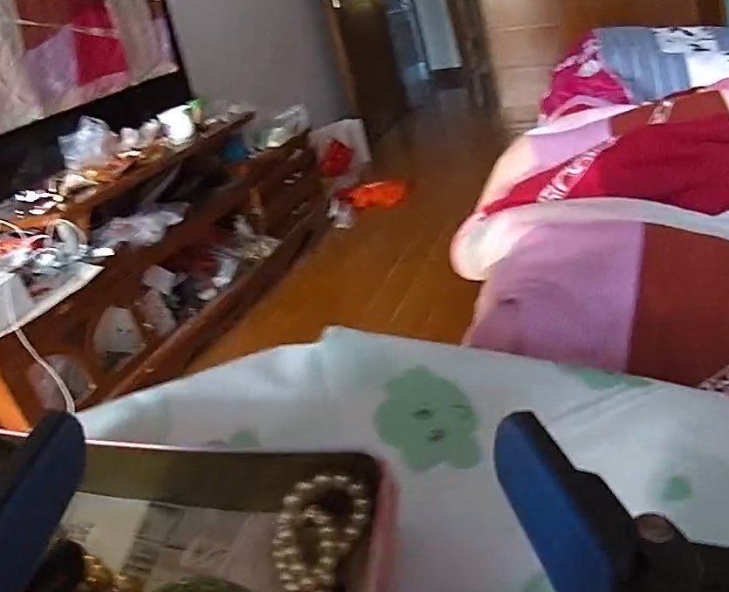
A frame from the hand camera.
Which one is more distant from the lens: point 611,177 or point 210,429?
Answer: point 611,177
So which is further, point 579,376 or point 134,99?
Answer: point 134,99
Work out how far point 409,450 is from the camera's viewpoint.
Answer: around 8.7 inches
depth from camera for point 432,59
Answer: around 146.7 inches
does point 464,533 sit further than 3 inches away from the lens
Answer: yes
